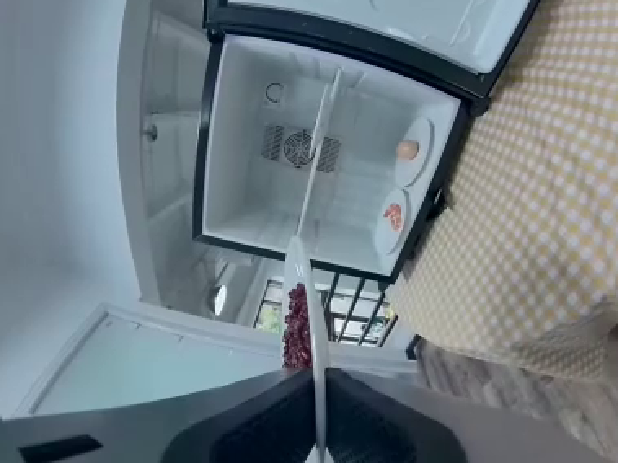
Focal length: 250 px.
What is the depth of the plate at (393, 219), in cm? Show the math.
Physical size ≈ 14.4 cm
Edges: (385, 253), (401, 190)
Size in pixels = √((401 − 385)² + (253 − 190)²) = 65 px
Distance = focal length × physical size ÷ size in pixels = 250 × 14.4 ÷ 65 = 55.4 cm
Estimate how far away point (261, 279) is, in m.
4.549
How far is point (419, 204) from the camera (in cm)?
46.0
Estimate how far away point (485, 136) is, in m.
0.357
